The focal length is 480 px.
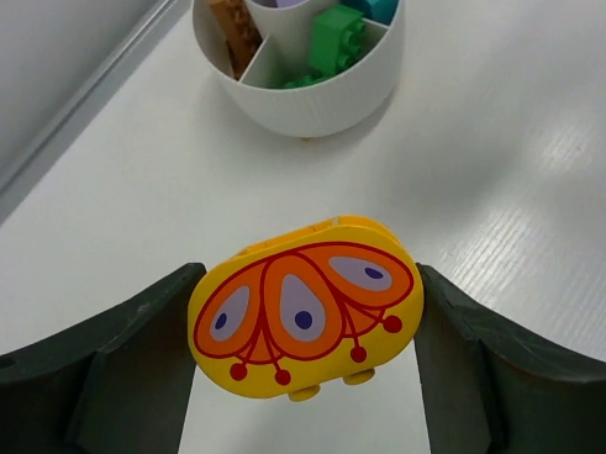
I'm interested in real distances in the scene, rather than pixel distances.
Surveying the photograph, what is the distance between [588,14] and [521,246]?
0.201m

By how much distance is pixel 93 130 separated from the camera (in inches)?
17.66

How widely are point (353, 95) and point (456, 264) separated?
14.0 cm

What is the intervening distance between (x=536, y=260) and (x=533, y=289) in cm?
2.0

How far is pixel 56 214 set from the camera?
0.432 metres

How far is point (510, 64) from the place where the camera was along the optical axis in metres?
0.374

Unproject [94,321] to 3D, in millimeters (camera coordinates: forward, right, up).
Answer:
(100, -43, -19)

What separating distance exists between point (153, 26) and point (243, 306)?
1.476 ft

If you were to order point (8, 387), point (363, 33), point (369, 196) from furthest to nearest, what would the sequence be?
point (369, 196), point (363, 33), point (8, 387)

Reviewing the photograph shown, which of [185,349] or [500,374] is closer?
[500,374]

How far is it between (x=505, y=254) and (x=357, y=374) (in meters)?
0.251

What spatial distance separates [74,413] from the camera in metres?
0.075

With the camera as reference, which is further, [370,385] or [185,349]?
[370,385]

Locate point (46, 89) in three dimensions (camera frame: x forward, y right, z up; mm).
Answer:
(479, -252, 135)

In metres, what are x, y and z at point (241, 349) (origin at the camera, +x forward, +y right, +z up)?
(0.121, -0.015, -0.031)

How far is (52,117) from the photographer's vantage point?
19.49 inches

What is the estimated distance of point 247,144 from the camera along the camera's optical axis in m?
0.408

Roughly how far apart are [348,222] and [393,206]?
250 mm

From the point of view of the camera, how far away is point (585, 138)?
13.59 inches

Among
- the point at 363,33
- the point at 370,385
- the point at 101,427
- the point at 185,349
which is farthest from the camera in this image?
the point at 370,385

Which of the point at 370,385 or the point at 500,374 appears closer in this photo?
the point at 500,374

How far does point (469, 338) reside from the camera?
0.283 feet

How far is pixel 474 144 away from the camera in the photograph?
1.191 feet
